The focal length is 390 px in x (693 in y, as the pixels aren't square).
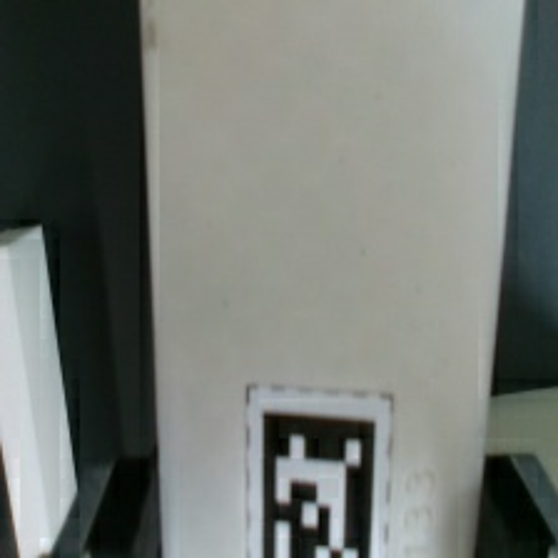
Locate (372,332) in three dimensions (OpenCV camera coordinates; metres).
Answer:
(0.015, 0.005, 0.065)

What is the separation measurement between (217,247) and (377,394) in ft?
0.098

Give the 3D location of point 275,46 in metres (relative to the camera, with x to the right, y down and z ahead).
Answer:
(-0.001, -0.020, 0.060)

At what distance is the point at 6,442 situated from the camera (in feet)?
0.713

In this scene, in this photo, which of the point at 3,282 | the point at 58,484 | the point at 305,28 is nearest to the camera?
the point at 305,28

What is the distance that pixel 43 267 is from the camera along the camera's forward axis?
9.14 inches

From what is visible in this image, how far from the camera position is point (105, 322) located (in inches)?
9.46

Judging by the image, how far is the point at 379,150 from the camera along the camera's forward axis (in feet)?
0.202

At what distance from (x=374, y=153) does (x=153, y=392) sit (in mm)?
215

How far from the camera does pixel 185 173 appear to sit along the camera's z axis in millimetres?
63

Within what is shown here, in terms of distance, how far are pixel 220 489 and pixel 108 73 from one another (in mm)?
192

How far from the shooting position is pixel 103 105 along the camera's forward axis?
0.728 feet

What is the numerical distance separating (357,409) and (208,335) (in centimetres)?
2.6

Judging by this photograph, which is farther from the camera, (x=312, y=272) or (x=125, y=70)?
(x=125, y=70)

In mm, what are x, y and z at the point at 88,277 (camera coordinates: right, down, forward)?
(-116, 1, 236)

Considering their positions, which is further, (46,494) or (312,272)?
(46,494)

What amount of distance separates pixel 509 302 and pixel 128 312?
229 mm

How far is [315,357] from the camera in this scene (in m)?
0.066

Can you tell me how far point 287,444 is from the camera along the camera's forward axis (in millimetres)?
68

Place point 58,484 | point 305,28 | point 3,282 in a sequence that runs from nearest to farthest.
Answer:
point 305,28, point 3,282, point 58,484

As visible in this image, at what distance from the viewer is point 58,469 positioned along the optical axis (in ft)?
0.800

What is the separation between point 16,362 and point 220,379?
0.199m

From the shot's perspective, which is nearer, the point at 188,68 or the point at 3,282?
the point at 188,68
